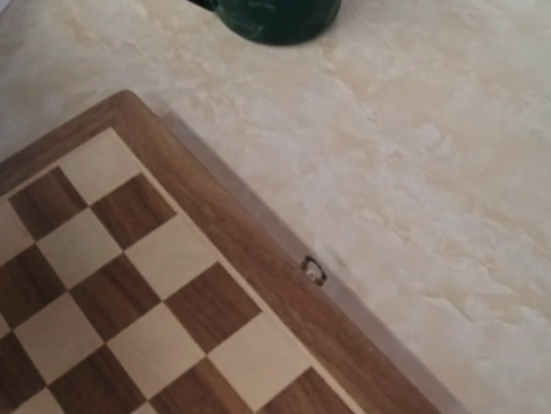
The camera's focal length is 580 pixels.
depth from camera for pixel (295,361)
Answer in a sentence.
Its depth is about 22.8 centimetres.
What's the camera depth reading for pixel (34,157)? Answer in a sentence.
The camera is 28.0 centimetres from pixel (34,157).
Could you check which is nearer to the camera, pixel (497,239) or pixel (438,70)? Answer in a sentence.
Pixel (497,239) is nearer.
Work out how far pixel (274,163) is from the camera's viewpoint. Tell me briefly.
About 30.8 centimetres from the camera.
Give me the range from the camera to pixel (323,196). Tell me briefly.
Looks like 29.8 centimetres.
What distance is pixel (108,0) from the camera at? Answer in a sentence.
It's about 37.9 centimetres away.
